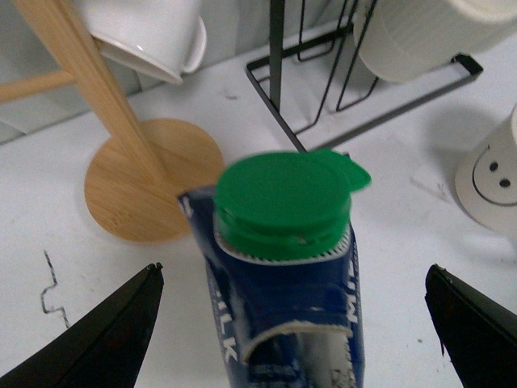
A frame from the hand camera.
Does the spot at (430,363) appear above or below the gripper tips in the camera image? below
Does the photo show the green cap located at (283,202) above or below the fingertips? above
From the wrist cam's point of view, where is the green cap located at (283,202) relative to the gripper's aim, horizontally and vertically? left: 0.3 centimeters and up: 3.4 centimeters
